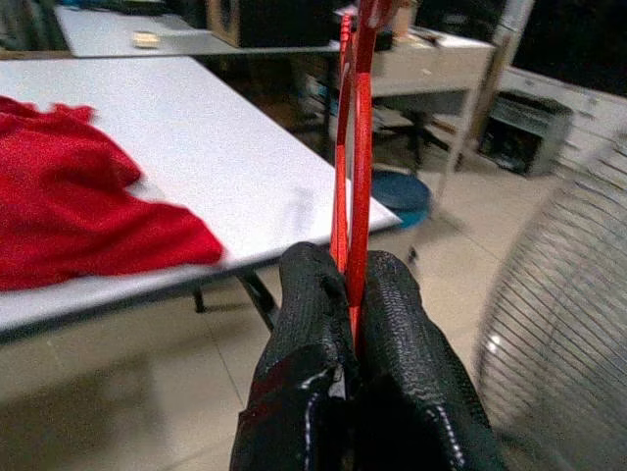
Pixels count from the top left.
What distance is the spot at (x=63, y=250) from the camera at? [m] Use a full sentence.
From the viewpoint of this photo, the spot at (x=63, y=250) is 0.255 metres away.
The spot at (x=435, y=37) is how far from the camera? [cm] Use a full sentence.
The range from the camera to the spot at (x=435, y=37) is 117.5 centimetres.
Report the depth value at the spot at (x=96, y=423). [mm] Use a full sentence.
The camera is separated from the spot at (x=96, y=423) by 874 millimetres.
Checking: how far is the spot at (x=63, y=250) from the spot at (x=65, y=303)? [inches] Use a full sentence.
Going straight from the spot at (x=63, y=250) to the spot at (x=65, y=303) covers 1.3 inches.
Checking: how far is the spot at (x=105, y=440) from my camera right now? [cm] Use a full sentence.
The camera is separated from the spot at (x=105, y=440) by 84.9 centimetres.
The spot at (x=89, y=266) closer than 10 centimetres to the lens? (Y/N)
N
